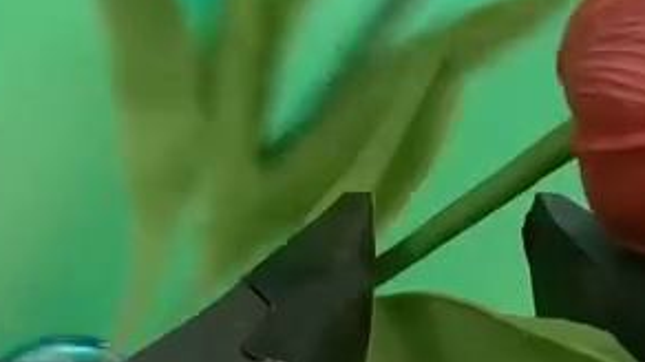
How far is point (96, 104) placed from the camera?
0.34 meters

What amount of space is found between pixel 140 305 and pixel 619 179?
10.99 inches

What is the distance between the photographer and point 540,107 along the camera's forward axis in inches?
18.67

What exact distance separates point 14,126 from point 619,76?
0.30 metres

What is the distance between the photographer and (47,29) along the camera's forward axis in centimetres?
34.5

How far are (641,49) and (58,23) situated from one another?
12.60 inches

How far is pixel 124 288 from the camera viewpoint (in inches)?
13.03

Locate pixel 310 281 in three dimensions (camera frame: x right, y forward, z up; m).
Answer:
(-0.001, 0.081, -0.011)

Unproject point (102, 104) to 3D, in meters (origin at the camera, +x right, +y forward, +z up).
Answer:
(-0.105, 0.346, 0.037)

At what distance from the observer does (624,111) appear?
0.08 m

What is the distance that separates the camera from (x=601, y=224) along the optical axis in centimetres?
8.8

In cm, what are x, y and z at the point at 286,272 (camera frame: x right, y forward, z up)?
(-0.4, 8.0, -1.0)

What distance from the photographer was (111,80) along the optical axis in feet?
1.15

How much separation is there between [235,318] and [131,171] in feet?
0.94

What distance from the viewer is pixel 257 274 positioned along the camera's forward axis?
8.0cm

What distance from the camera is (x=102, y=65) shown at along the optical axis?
35.2 cm
